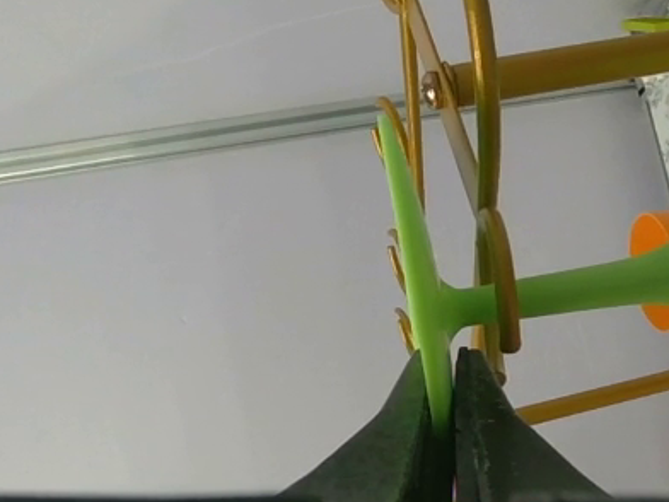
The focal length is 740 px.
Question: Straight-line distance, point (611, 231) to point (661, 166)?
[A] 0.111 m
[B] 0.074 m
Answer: A

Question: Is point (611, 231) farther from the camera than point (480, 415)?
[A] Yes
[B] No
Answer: A

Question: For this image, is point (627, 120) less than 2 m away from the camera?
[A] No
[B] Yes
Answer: B

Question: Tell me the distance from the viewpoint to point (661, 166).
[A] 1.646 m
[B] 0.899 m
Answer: B

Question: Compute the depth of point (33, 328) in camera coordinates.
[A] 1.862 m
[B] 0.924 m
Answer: B

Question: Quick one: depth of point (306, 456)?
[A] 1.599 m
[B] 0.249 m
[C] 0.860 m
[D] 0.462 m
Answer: C

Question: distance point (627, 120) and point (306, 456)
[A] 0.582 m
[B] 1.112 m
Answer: A

